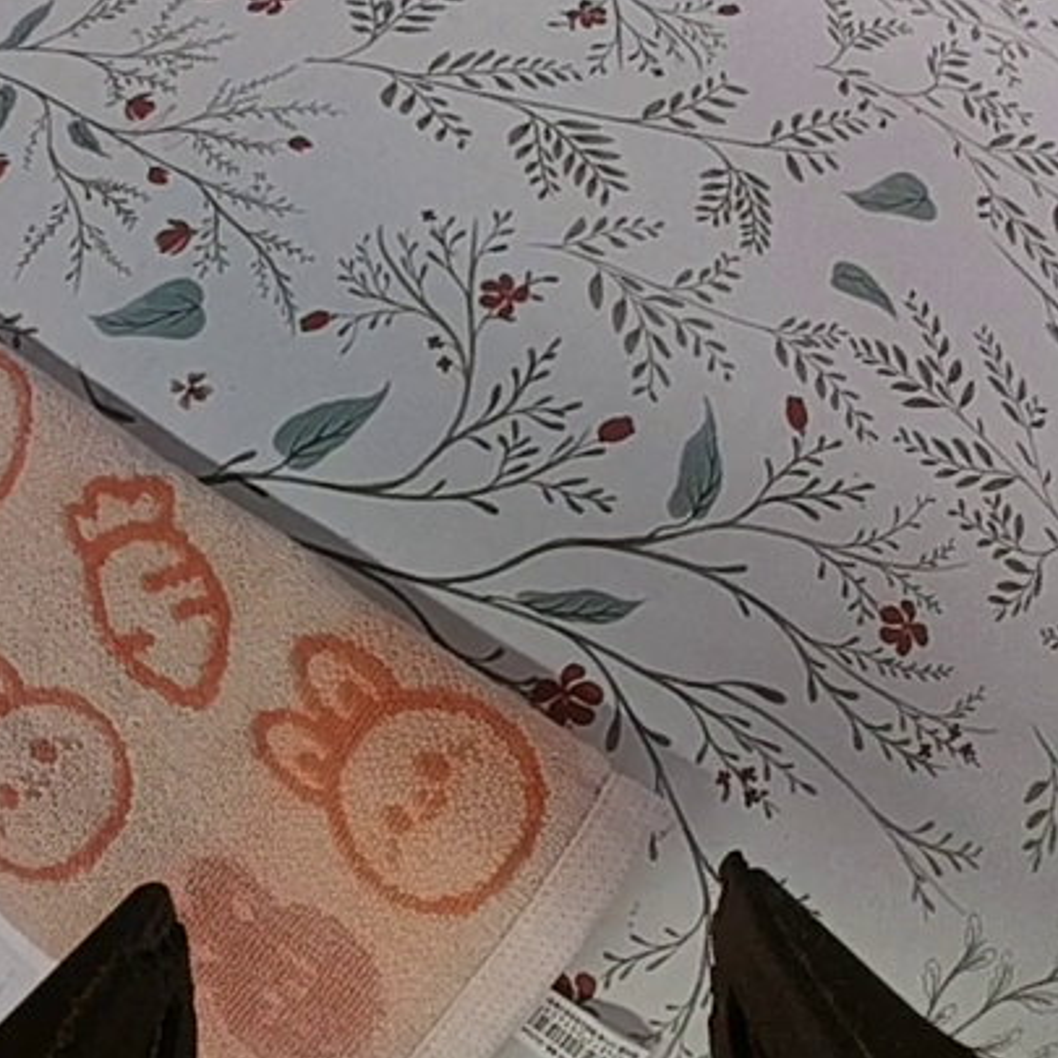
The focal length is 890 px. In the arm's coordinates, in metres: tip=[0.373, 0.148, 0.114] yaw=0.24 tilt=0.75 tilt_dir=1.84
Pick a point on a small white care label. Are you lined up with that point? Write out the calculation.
Small white care label: at (589, 1051)
Going straight down, the gripper lands at: (462, 842)
Error right in the picture ≈ 0.029 m
Error up in the picture ≈ -0.057 m
Picture right, in the arm's axes = (cos(yaw), sin(yaw)) = (cos(0.24), sin(0.24)) = (0.971, 0.238)
Picture up, in the arm's axes = (-sin(yaw), cos(yaw)) = (-0.238, 0.971)
Move = error right × picture right + error up × picture up = 0.029 × (0.971, 0.238) + (-0.057) × (-0.238, 0.971) = (0.042, -0.048) m
Target = tip + move = (0.373, 0.148) + (0.042, -0.048) = (0.415, 0.100) m
Length of the move = √(0.042² + (-0.048)²) = 0.064 m
Lined up (within 0.02 m)? 0.064 ≥ 0.02, so no
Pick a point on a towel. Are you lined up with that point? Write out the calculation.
Towel: at (84, 672)
Going straight down, the gripper lands at: (462, 842)
Error right in the picture ≈ -0.092 m
Error up in the picture ≈ 0.037 m
Picture right, in the arm's axes = (cos(yaw), sin(yaw)) = (cos(0.24), sin(0.24)) = (0.971, 0.238)
Picture up, in the arm's axes = (-sin(yaw), cos(yaw)) = (-0.238, 0.971)
Move = error right × picture right + error up × picture up = -0.092 × (0.971, 0.238) + 0.037 × (-0.238, 0.971) = (-0.098, 0.014) m
Target = tip + move = (0.373, 0.148) + (-0.098, 0.014) = (0.275, 0.162) m
Length of the move = √((-0.098)² + 0.014²) = 0.099 m
Lined up (within 0.02 m)? 0.099 ≥ 0.02, so no
